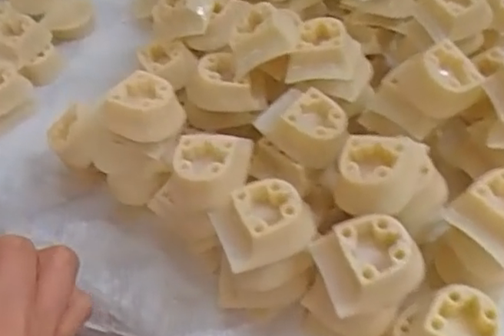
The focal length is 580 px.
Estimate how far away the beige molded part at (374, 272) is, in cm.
25.8
